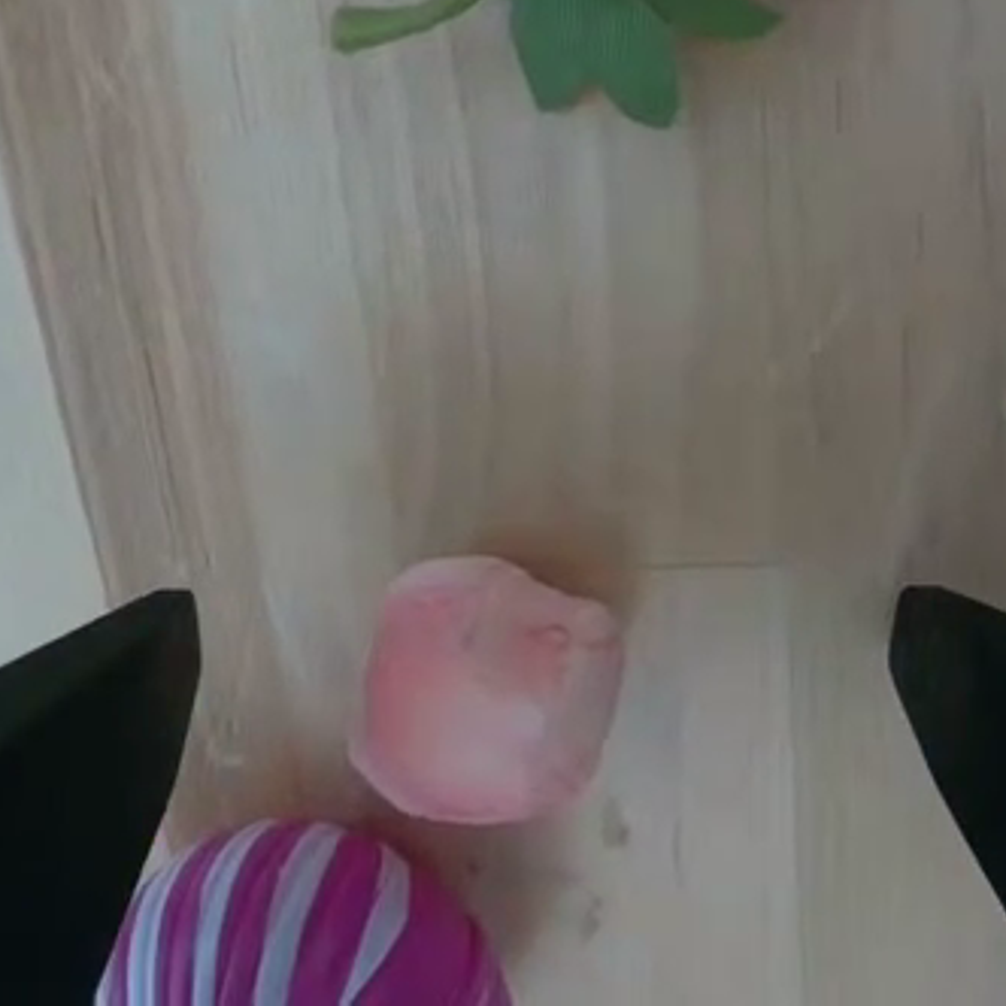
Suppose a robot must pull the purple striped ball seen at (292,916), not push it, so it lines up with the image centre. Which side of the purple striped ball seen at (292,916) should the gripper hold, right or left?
right
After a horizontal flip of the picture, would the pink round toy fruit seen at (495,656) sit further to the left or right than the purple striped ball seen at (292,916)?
left
